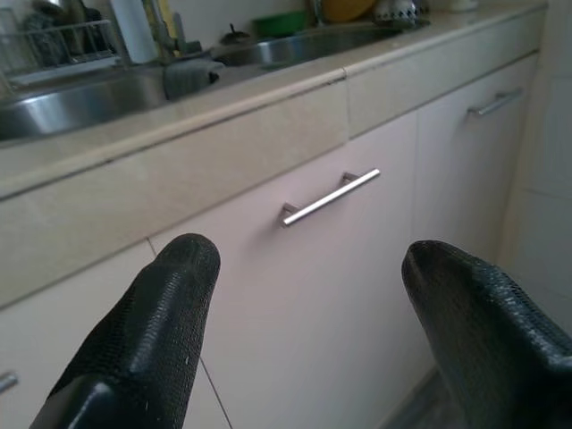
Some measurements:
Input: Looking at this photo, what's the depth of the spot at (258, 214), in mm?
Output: 368 millimeters
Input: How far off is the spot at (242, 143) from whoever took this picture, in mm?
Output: 326 millimeters
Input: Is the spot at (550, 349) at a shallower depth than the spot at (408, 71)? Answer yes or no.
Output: yes
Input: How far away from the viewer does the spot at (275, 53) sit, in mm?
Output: 803 millimeters
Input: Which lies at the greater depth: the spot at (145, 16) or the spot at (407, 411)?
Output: the spot at (407, 411)
